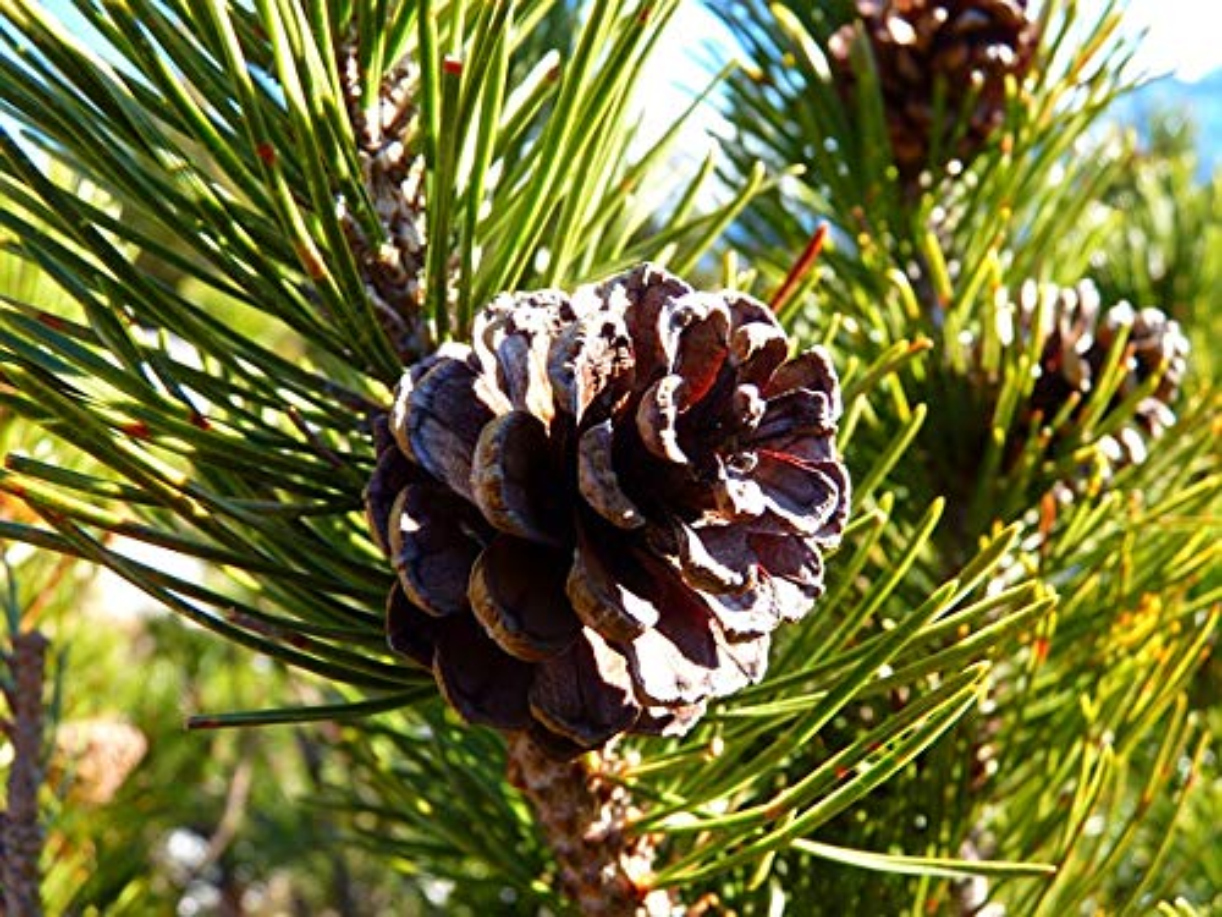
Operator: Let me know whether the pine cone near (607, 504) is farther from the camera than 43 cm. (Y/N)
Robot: N
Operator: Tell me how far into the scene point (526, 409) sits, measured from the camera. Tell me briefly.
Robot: Roughly 22.7 cm from the viewpoint.
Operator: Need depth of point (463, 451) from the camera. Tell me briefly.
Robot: 22.8 cm or so.
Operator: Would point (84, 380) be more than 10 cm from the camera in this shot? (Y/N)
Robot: Y
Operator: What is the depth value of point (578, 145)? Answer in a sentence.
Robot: The camera is 24.7 cm from point (578, 145).
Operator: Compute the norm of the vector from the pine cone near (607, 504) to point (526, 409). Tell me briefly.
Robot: Roughly 1.3 cm in a straight line.
